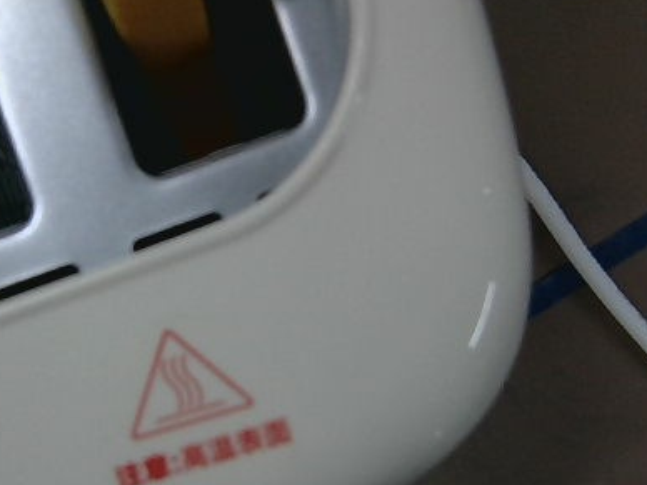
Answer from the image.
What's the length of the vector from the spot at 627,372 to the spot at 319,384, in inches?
about 7.7 in
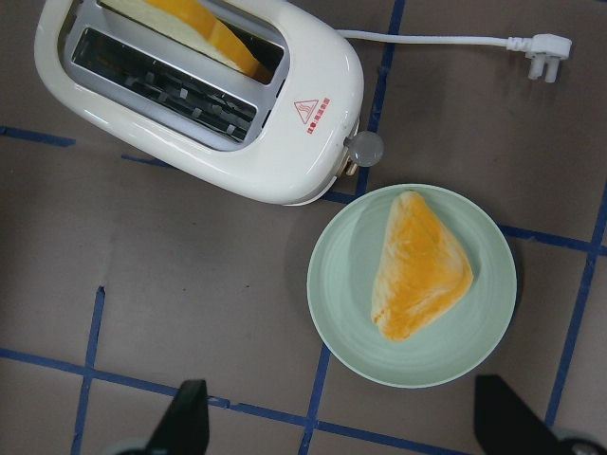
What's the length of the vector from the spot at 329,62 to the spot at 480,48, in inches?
about 8.7 in
